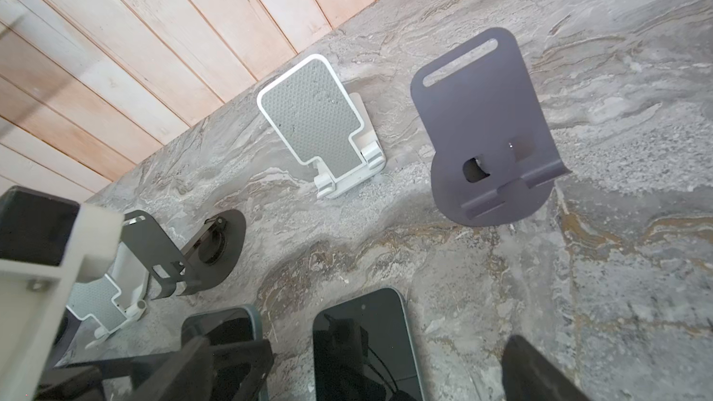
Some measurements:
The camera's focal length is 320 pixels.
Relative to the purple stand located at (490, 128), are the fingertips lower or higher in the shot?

lower

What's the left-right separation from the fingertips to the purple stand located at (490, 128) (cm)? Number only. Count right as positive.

7.6

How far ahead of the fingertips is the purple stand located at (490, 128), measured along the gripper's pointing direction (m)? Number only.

0.105

